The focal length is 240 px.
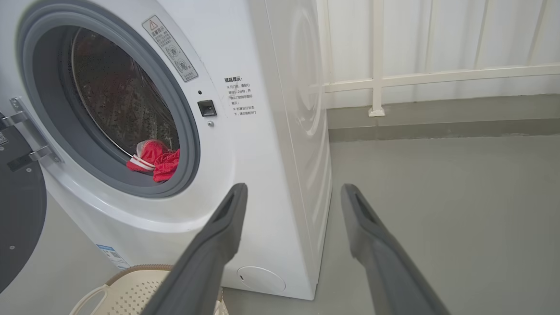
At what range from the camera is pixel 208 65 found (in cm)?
25.8

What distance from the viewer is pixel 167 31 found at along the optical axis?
26.8 centimetres

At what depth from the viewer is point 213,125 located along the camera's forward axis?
1.064 ft

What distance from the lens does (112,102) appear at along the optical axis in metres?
0.555

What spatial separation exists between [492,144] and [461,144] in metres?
0.101

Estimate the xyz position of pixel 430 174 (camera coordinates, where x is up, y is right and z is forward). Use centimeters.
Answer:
(-5.6, 49.9, 76.7)

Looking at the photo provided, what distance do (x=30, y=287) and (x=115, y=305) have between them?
459mm

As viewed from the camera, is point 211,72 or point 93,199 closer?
point 211,72

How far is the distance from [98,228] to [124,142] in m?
0.212

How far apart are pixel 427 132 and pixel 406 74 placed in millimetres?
248

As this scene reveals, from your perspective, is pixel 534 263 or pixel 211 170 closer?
pixel 211 170

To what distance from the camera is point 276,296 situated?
531 mm

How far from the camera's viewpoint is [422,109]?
986mm

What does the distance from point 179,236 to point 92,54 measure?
0.405 m

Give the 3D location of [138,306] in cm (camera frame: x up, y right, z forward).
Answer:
(-33.0, -31.4, 52.5)

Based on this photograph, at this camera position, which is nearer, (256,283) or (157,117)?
(256,283)

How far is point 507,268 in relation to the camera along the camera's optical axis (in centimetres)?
47.5

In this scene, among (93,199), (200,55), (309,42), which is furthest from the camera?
(93,199)

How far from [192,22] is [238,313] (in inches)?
21.75

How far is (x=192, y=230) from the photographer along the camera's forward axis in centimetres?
44.7

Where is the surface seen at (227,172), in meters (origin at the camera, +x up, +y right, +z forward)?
(-0.023, -0.079, 0.361)

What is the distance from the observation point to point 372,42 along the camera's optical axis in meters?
0.879

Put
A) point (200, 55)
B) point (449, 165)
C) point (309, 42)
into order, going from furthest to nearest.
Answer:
point (449, 165) → point (309, 42) → point (200, 55)
